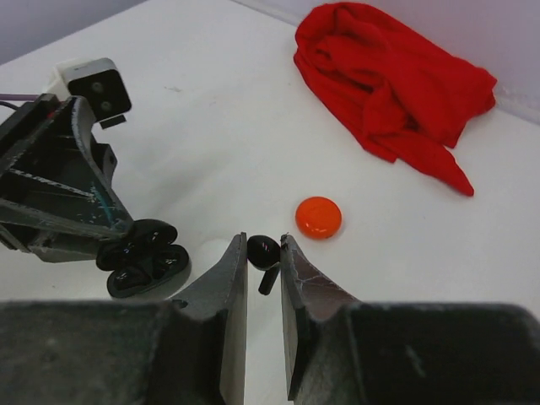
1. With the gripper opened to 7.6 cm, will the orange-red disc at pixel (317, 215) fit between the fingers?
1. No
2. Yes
2.
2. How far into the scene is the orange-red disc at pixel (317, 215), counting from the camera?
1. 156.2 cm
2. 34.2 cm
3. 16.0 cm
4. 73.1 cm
2.
